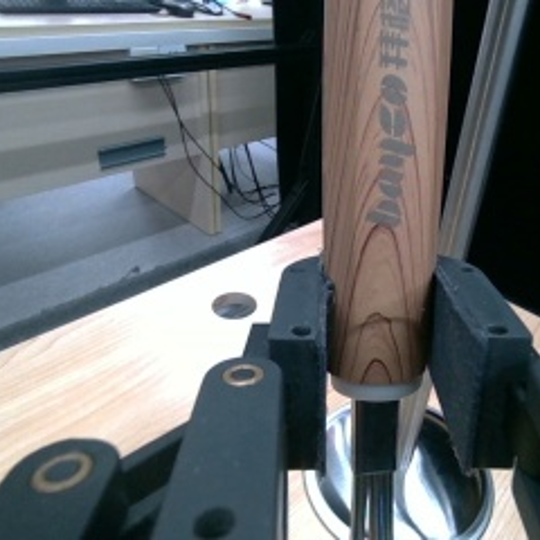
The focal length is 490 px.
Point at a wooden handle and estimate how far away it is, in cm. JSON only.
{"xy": [388, 37], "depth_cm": 8.6}
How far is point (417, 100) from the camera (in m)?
0.09
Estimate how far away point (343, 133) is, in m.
0.09
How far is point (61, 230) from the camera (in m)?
1.75
